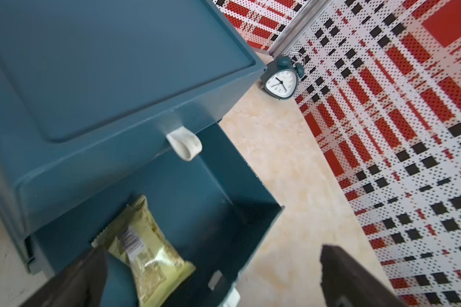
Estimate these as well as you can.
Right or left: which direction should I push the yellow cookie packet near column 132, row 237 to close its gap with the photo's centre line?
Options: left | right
right
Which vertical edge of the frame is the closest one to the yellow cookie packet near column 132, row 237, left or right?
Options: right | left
left
